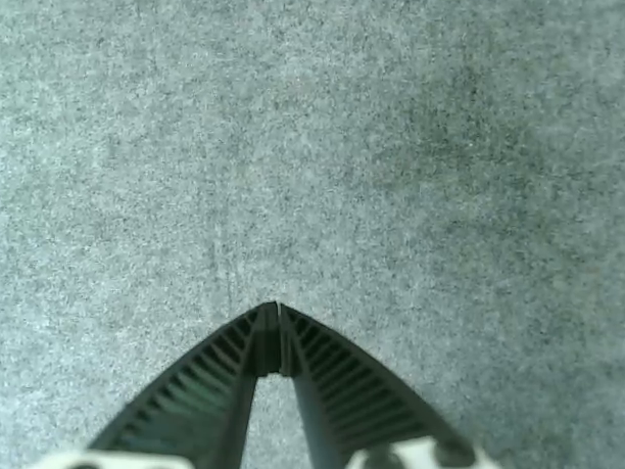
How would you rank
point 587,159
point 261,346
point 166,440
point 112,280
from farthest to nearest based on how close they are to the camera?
1. point 112,280
2. point 587,159
3. point 261,346
4. point 166,440

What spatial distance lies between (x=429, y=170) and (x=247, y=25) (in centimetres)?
12.8

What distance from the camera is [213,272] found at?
0.265 m

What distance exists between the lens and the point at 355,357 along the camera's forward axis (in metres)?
0.109

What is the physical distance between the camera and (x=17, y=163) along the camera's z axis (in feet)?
0.883

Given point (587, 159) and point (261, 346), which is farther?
point (587, 159)

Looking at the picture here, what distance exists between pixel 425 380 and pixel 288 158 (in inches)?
5.72

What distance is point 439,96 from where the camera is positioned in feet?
0.822

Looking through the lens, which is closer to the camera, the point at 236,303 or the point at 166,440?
the point at 166,440

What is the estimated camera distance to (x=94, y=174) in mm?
266

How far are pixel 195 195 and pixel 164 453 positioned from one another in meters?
0.199

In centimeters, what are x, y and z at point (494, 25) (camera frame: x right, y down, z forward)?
(9.7, -11.1, 24.7)

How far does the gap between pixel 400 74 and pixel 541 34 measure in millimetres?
75

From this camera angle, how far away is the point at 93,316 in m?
0.271

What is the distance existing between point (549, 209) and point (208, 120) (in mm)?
193

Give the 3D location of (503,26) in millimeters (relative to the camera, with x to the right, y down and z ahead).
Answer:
(101, -110, 247)

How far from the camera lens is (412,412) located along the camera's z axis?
89 millimetres

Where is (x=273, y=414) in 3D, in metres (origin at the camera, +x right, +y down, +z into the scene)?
(-0.022, 0.102, 0.262)

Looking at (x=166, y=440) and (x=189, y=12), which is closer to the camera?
(x=166, y=440)

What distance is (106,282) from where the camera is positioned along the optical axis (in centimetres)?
26.9

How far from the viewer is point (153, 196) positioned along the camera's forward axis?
265mm

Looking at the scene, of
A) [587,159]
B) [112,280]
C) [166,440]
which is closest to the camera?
[166,440]
